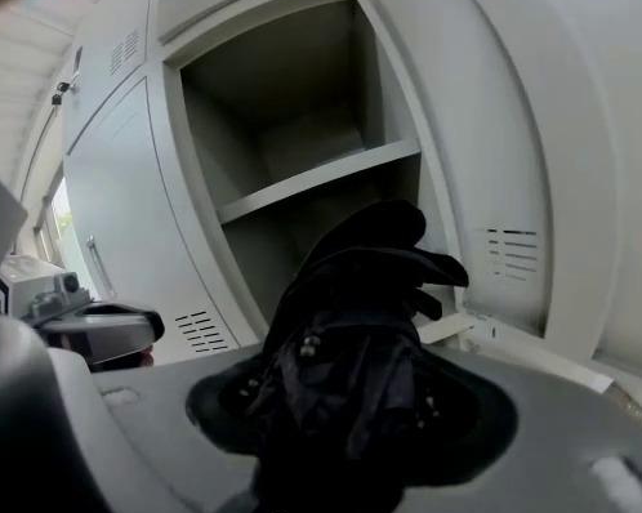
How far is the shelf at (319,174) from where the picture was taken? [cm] 22.5 centimeters
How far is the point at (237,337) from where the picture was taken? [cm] 23.8 centimeters
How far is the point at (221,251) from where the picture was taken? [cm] 22.0 centimeters
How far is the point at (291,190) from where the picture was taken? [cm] 23.2 centimeters
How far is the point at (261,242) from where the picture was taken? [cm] 36.1 centimeters
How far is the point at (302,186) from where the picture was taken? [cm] 23.0 centimeters
